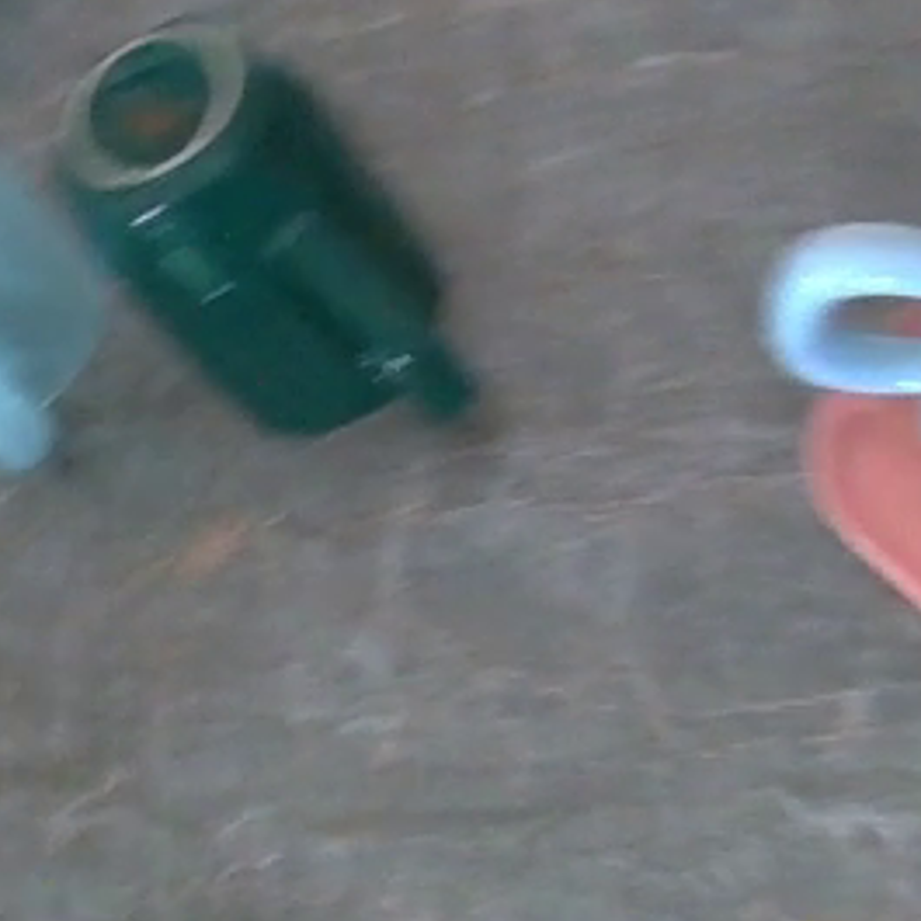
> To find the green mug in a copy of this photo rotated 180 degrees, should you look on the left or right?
right
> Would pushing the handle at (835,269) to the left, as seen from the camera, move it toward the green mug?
yes
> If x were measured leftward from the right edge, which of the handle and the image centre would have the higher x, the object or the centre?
the centre
